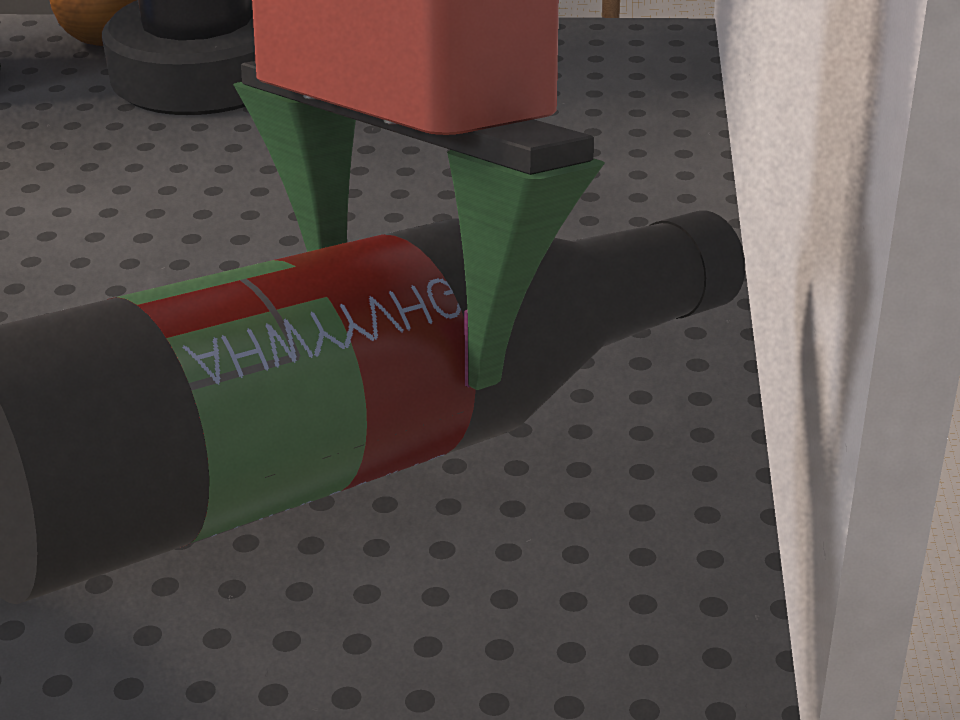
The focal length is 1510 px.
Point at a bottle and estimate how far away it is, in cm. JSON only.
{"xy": [297, 383], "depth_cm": 34.3}
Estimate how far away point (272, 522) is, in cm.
53.7
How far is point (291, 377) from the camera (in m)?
0.34
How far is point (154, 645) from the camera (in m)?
0.49
